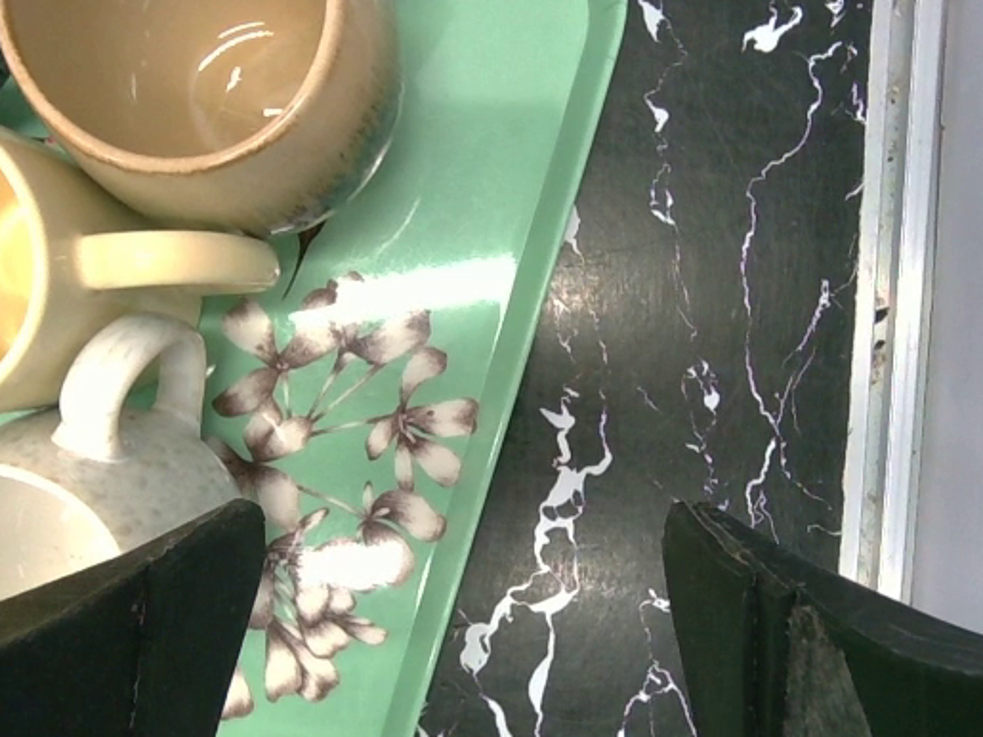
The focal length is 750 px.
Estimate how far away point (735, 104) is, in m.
0.269
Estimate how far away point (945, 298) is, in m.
0.299
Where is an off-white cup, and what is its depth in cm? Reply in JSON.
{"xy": [58, 489], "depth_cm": 19.1}
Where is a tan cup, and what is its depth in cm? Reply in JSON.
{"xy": [224, 96], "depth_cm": 25.5}
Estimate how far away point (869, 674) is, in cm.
7.2
